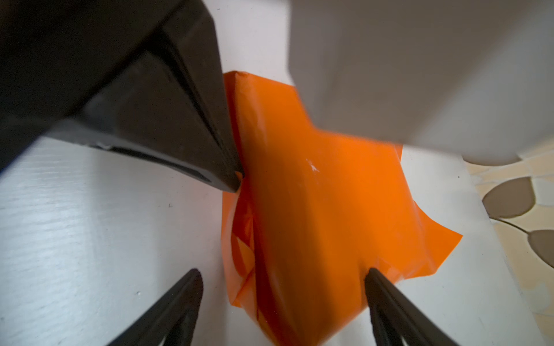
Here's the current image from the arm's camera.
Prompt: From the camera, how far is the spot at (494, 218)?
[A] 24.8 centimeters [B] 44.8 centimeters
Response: B

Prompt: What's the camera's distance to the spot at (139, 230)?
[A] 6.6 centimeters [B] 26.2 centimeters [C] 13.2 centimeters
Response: C

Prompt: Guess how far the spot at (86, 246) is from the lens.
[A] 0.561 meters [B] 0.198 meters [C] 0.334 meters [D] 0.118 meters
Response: D

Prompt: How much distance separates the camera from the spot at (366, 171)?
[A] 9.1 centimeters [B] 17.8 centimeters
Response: B

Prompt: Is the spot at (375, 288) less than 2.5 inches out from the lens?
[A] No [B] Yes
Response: A

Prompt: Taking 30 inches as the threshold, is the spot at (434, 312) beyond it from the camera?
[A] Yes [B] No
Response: B

